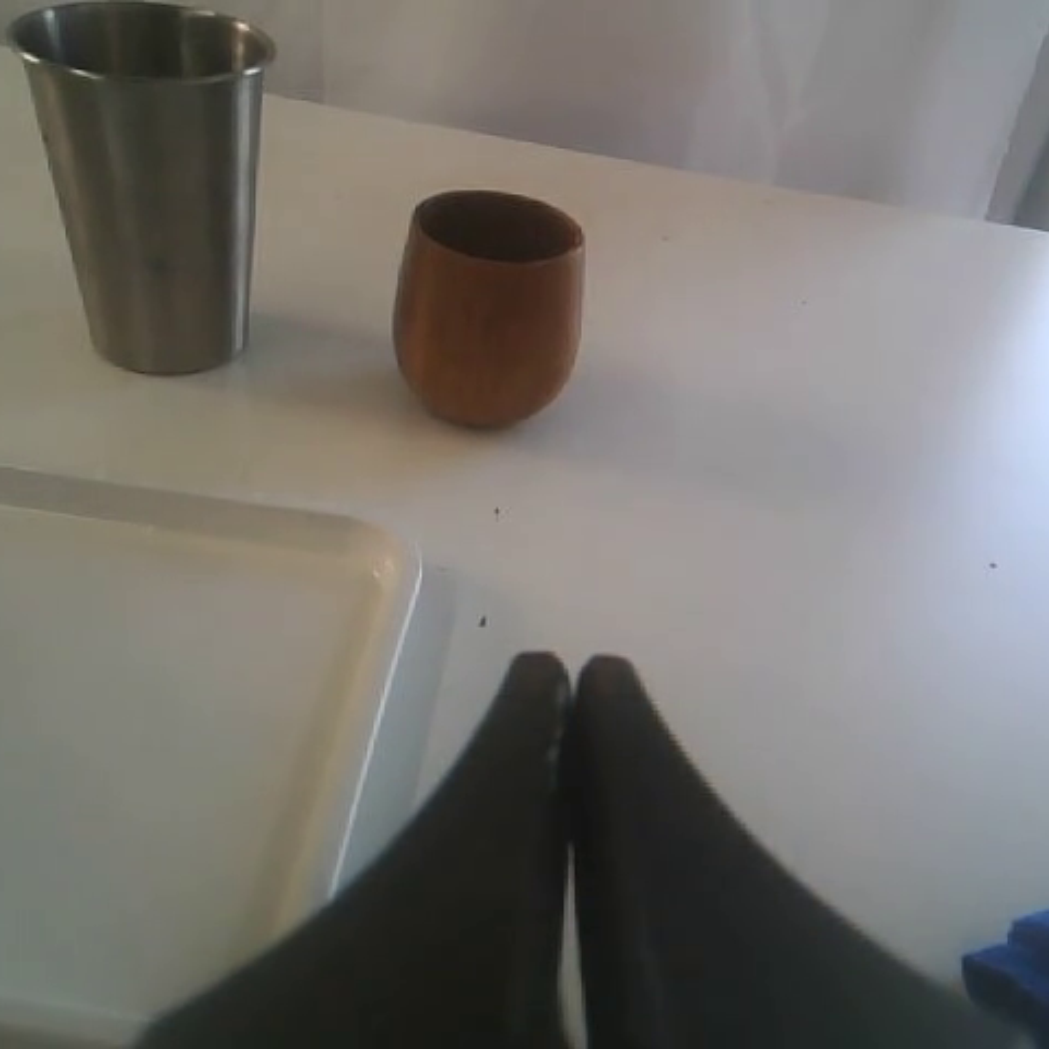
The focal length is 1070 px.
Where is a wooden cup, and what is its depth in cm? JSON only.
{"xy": [488, 309], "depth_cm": 39.5}
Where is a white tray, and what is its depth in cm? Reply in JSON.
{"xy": [127, 722], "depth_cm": 30.2}
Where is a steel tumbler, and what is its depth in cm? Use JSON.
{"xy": [149, 189], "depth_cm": 38.2}
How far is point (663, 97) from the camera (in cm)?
73.8
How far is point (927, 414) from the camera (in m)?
0.500
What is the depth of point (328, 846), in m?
0.275
